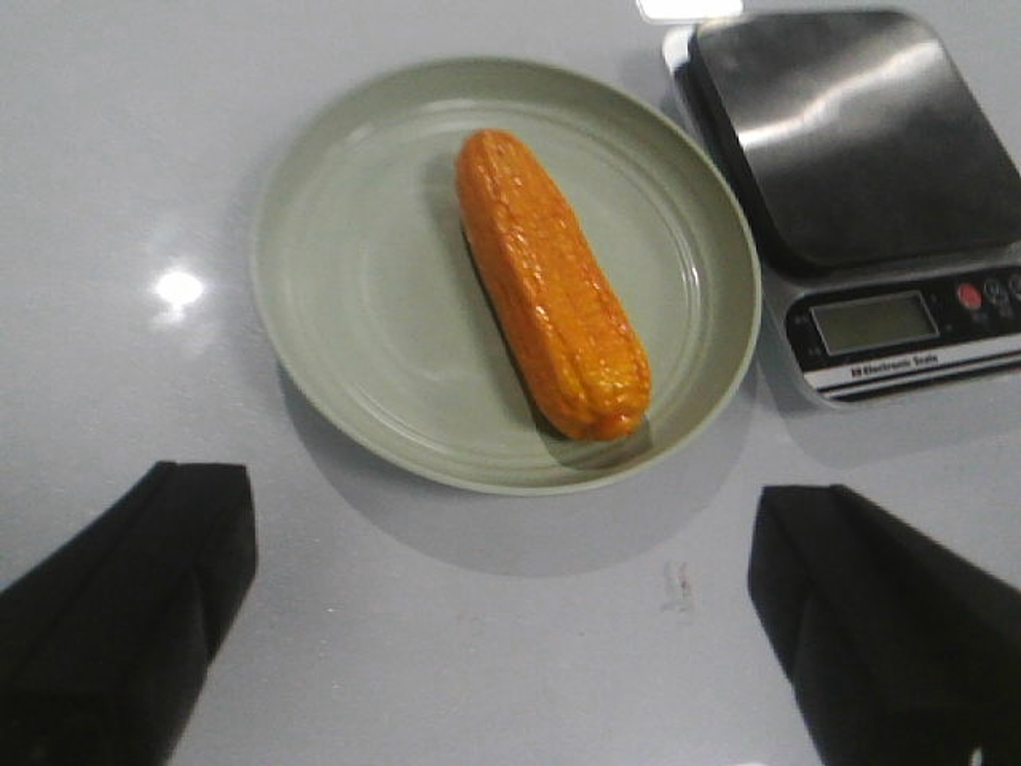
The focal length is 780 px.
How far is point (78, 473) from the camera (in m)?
0.263
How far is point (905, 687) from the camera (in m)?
0.073
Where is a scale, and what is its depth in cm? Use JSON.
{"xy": [870, 171], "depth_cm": 33.7}
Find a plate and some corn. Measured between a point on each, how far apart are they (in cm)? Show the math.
Plate: pixel (377, 318), depth ≈ 29.7 cm
Corn: pixel (576, 347), depth ≈ 26.4 cm
Offset in the image plane ≈ 7.4 cm
Depth offset = 29.7 - 26.4 = 3.3 cm
Total distance = sqrt(offset in the image plane^2 + depth offset^2) = sqrt(7.4^2 + 3.3^2) = 8.1 cm
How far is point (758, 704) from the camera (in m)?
0.275
